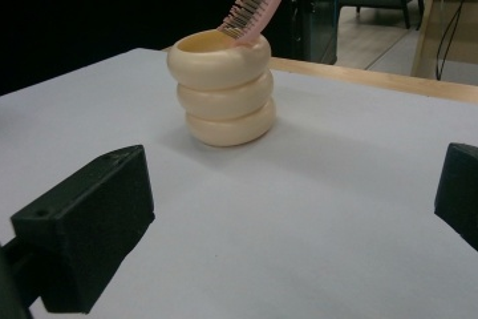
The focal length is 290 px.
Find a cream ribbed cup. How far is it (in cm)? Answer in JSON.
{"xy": [219, 71], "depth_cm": 25.5}
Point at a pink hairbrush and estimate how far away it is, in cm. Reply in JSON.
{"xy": [251, 15], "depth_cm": 24.3}
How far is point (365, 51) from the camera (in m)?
2.557
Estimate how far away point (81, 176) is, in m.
0.070
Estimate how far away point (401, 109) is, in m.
0.341
